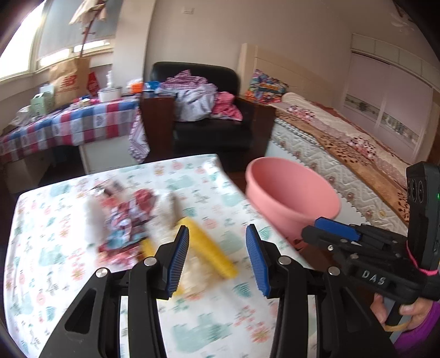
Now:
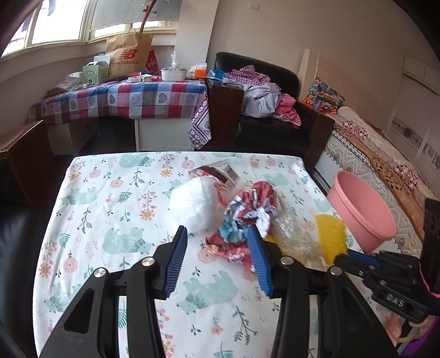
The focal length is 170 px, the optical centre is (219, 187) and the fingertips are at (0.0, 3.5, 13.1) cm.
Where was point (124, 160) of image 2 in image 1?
[53, 190]
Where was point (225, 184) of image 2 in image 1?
[112, 197]
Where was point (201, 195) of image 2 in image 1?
[82, 211]
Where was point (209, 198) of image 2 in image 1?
[89, 213]
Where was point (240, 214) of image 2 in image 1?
[115, 223]
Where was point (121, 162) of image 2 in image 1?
[51, 192]
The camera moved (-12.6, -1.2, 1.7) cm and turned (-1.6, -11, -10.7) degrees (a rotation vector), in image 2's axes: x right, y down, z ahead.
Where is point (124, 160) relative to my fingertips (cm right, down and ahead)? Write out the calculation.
Match in image 1: (53, 190)
Lens distortion: too large to triangulate
Depth ≈ 27.5 cm
Right of the camera ≈ -17.5 cm
Down from the camera ≈ -4.9 cm
From the fingertips = (right, down, depth) - fingertips = (-17.5, -4.9, 27.5) - (0.0, 3.5, 13.1) = (-17.5, -8.4, 14.4) cm
If I closed now, would that point be between the fingertips? no
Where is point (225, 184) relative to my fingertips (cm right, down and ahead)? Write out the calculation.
Match in image 1: (112, 197)
Lens distortion: too large to triangulate
Depth ≈ 22.6 cm
Right of the camera = (x - centre x) * depth / focal length = (225 - 219) * 22.6 / 170 = 0.8 cm
Down from the camera = (y - centre y) * depth / focal length = (184 - 187) * 22.6 / 170 = -0.4 cm
From the fingertips = (right, down, depth) - fingertips = (0.8, -0.4, 22.6) - (0.0, 3.5, 13.1) = (0.8, -3.9, 9.5) cm
If I closed now, would that point be between the fingertips? no
